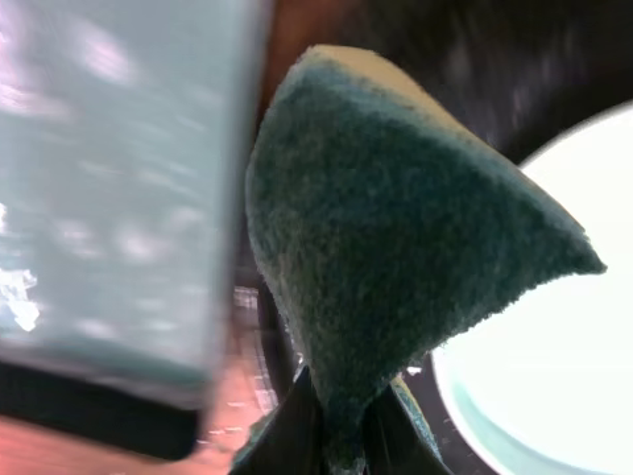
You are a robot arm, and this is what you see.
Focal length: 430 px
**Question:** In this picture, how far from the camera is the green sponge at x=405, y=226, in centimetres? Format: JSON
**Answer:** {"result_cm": 7.6}

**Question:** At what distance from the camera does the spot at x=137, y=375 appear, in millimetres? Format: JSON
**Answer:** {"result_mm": 228}

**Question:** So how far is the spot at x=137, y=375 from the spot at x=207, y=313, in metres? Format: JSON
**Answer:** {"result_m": 0.058}

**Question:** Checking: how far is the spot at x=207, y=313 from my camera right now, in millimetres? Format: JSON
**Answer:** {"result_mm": 208}

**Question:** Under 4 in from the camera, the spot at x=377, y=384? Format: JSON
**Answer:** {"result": true}

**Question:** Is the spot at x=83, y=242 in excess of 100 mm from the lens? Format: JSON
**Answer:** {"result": true}

